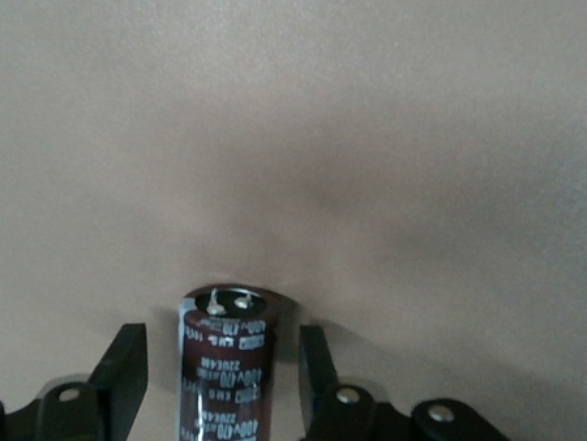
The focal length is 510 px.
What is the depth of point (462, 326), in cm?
15.2
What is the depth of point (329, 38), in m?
0.145
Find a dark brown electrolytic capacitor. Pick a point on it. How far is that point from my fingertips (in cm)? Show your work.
Where the fingertips would meet: pixel (220, 368), depth: about 16.4 cm
Dark brown electrolytic capacitor: pixel (227, 376), depth: about 13.8 cm
Forward = object depth - fingertip depth = 13.8 - 16.4 = -2.6 cm
Right of the fingertips: about 0.4 cm
Down from the fingertips: about -0.8 cm
Distance = sqrt(forward^2 + right^2 + down^2) = sqrt((-2.6)^2 + 0.4^2 + (-0.8)^2) = 2.7 cm
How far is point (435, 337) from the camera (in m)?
0.154
